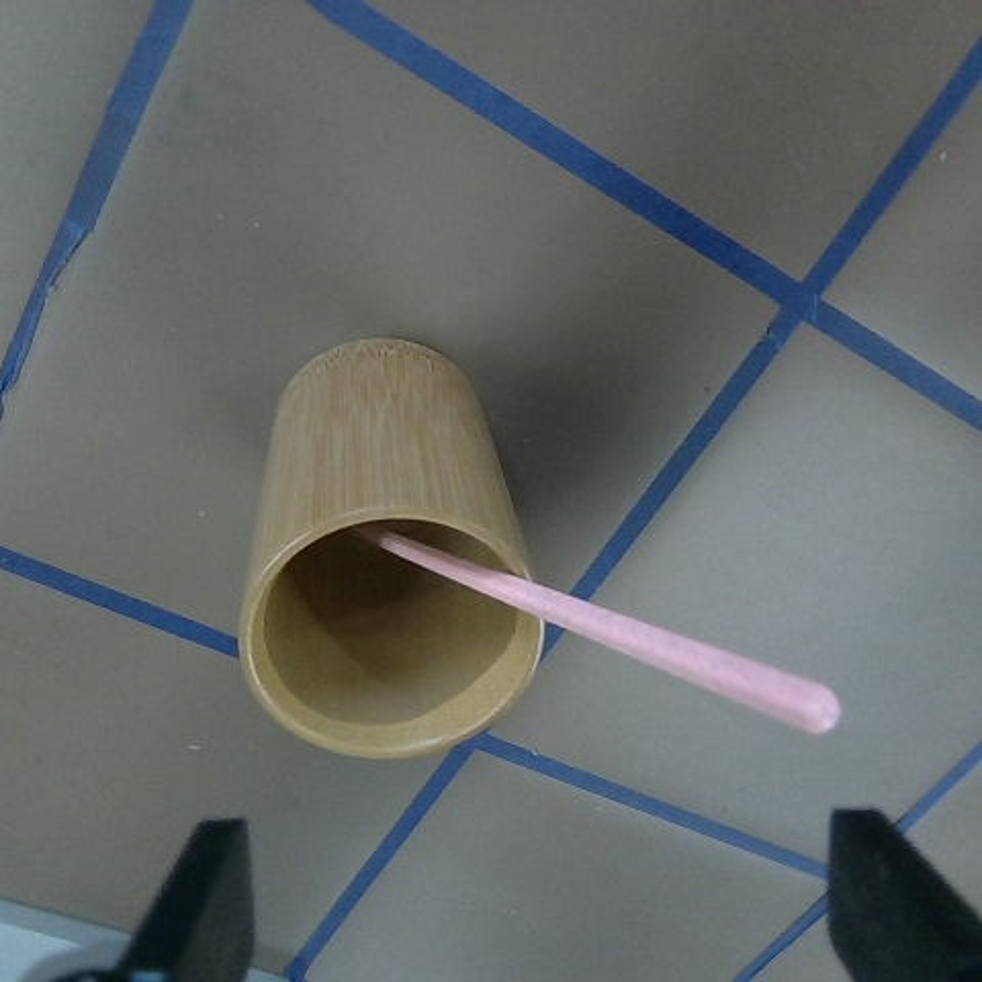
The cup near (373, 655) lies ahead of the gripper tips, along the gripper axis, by 14.4 cm.
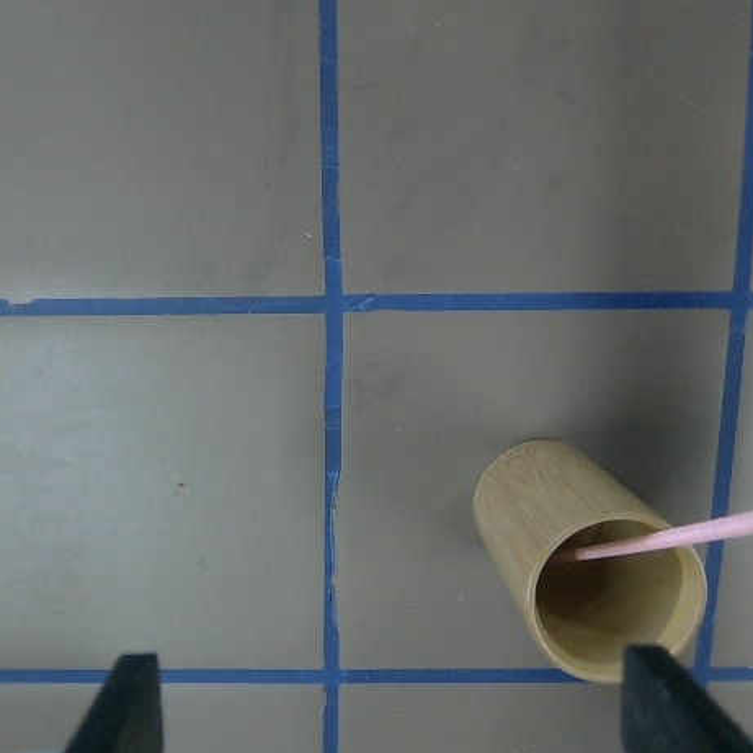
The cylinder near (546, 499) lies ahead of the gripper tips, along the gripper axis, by 21.0 cm.
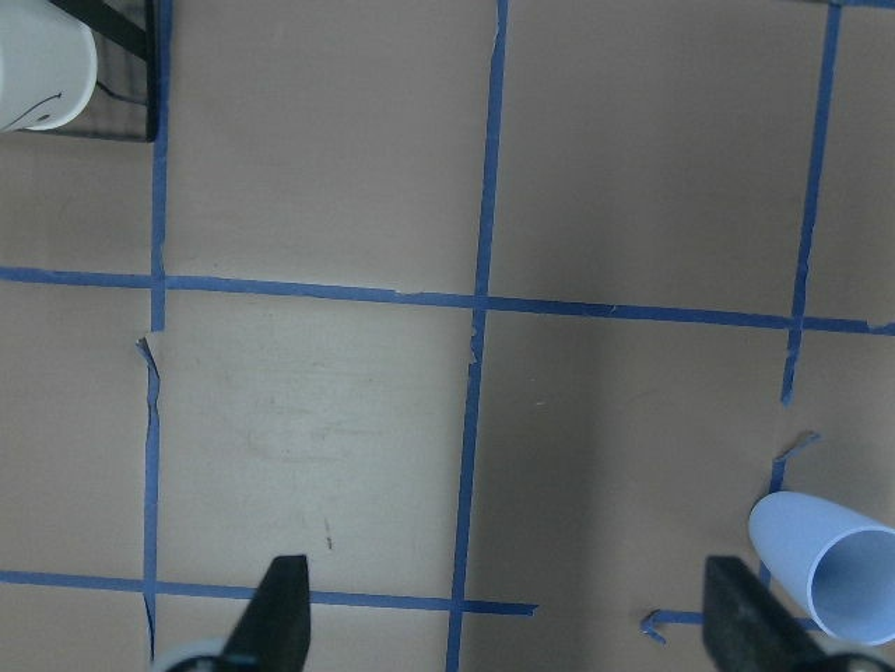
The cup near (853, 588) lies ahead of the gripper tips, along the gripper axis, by 27.9 cm.
